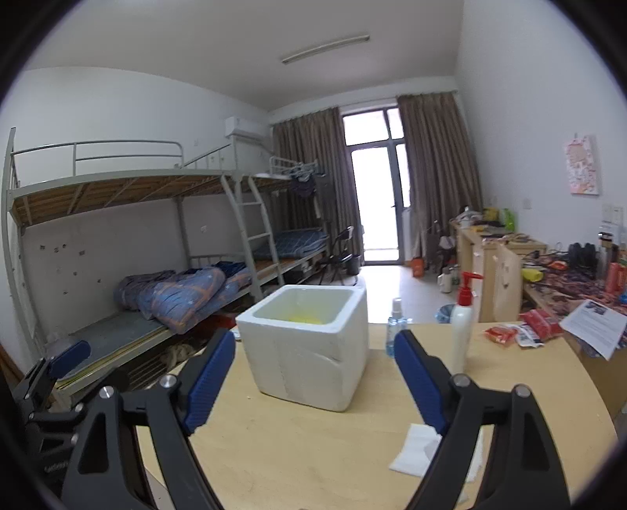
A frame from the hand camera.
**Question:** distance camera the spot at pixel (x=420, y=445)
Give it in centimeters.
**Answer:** 23.5 centimeters

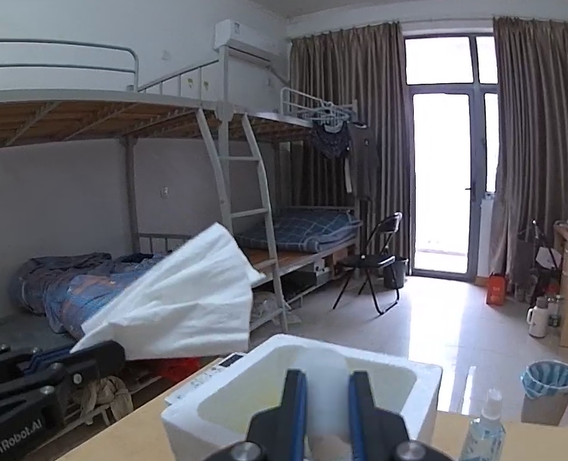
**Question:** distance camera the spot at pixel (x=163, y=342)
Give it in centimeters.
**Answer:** 19.1 centimeters

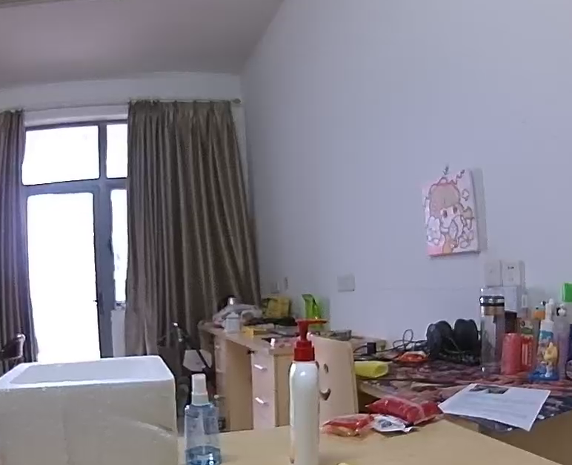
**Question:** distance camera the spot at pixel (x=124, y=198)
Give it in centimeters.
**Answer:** 389.3 centimeters

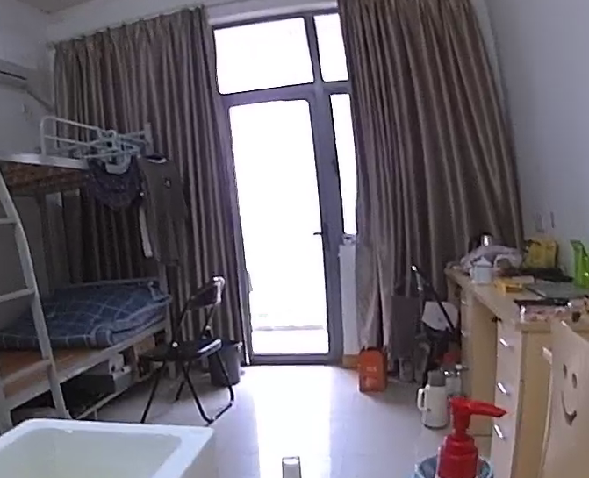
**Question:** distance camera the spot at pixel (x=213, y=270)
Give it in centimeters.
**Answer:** 379.4 centimeters

